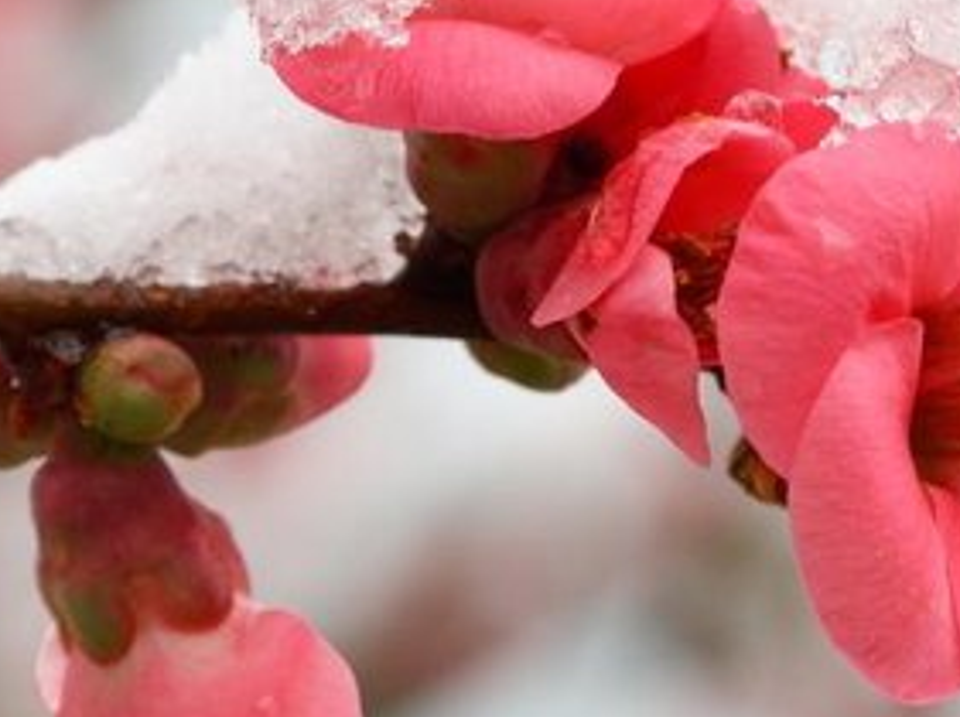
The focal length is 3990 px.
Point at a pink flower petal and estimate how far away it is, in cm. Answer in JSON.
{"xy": [876, 527], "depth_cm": 21.5}
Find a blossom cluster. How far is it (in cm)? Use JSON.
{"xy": [623, 227], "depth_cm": 21.8}
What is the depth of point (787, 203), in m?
0.215
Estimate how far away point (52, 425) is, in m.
0.233
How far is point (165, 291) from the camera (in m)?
0.227
